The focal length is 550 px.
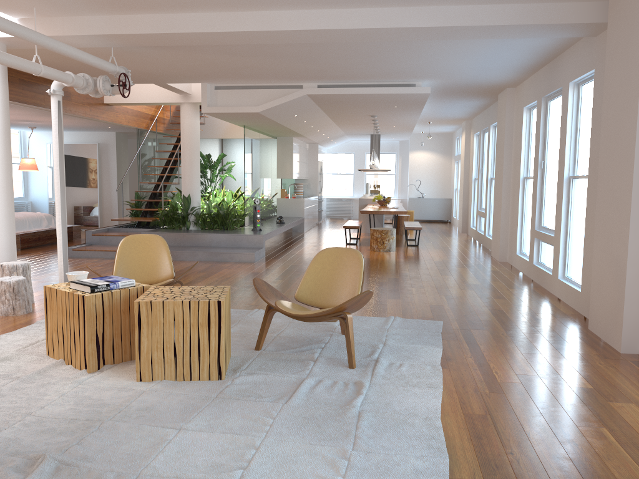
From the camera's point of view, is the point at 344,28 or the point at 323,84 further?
the point at 323,84

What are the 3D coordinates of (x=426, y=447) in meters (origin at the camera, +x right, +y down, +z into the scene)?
(0.51, 1.00, 2.65)

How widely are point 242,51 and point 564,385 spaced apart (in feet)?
15.6

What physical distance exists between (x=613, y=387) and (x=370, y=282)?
3665 mm

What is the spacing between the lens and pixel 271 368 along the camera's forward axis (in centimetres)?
373

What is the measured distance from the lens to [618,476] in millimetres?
2416

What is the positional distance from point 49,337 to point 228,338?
4.20 ft

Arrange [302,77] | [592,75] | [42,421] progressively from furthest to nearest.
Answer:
[302,77]
[592,75]
[42,421]

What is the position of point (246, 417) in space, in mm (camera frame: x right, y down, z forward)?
(-389, 954, 2963)

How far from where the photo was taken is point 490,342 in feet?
14.5

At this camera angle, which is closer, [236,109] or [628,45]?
[628,45]

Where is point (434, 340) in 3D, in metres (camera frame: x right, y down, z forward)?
(0.92, 0.81, 4.44)

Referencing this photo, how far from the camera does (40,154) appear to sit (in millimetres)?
13455

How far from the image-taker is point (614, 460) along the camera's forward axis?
256cm

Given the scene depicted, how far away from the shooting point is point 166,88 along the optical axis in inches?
352

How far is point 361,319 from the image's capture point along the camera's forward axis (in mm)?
5093

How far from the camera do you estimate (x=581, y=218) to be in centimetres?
568

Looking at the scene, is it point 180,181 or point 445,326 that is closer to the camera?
point 445,326

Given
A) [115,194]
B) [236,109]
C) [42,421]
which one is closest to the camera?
[42,421]

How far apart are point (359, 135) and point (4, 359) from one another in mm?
12740

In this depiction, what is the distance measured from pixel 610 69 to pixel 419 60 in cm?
258

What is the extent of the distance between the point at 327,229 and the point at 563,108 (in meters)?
8.46

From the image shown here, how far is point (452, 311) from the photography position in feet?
17.8
